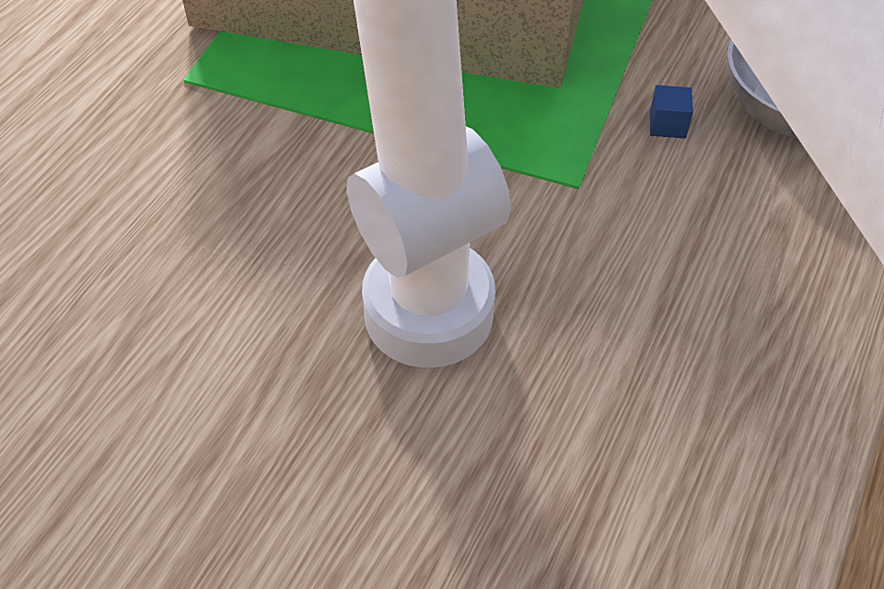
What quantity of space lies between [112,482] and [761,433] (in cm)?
37.8

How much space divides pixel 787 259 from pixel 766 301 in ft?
0.13

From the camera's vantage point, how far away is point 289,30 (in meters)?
0.81

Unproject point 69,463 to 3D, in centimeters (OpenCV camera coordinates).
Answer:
(-21.5, 9.8, 60.1)

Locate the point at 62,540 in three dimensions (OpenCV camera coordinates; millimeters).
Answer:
(-209, 136, 573)

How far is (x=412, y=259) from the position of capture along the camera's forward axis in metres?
0.55

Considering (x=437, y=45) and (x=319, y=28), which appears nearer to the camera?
(x=437, y=45)

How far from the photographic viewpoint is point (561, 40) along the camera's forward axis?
29.51 inches

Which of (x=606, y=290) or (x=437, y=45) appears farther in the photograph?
(x=606, y=290)

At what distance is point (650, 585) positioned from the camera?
1.837 ft

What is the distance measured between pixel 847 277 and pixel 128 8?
588mm

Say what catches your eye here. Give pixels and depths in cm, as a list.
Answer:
- block (670, 111): 74.0 cm

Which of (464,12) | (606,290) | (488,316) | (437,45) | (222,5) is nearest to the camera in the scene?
(437,45)

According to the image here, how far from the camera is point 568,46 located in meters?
0.77

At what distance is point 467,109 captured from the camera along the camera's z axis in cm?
77.2

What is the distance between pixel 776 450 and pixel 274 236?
0.35 m

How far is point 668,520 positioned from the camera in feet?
1.91

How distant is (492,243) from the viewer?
700mm
